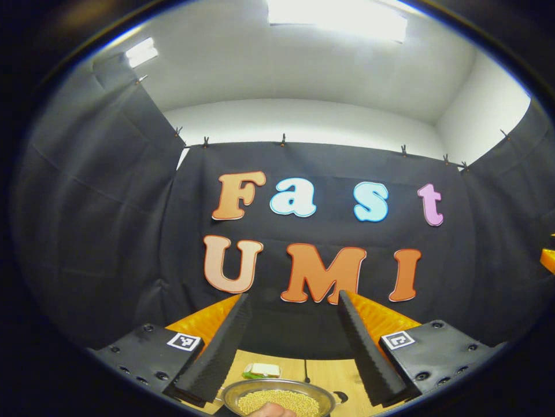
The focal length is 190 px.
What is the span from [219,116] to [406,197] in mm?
2228

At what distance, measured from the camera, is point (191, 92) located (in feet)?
6.229

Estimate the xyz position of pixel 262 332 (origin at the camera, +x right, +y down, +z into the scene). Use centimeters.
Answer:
(-8.3, 64.4, 66.2)

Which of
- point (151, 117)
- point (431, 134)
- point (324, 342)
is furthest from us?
point (431, 134)

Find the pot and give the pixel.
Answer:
(278, 399)

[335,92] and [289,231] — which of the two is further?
[335,92]

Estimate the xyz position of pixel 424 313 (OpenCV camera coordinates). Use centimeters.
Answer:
(71.1, 59.5, 52.9)

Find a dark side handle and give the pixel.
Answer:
(341, 396)

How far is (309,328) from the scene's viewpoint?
633 millimetres

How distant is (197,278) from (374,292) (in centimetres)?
85.4

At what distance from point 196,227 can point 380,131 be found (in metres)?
2.067

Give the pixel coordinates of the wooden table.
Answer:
[318, 373]

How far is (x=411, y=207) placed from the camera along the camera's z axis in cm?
75.5

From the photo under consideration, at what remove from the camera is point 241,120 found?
6.171 feet

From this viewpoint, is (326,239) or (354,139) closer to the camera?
(326,239)

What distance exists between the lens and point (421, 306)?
1.807 feet

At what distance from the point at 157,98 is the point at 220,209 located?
2678 mm

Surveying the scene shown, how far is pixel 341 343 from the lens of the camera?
569 mm

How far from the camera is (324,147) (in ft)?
3.268

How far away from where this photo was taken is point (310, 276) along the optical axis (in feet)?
2.361

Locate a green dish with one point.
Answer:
[262,370]
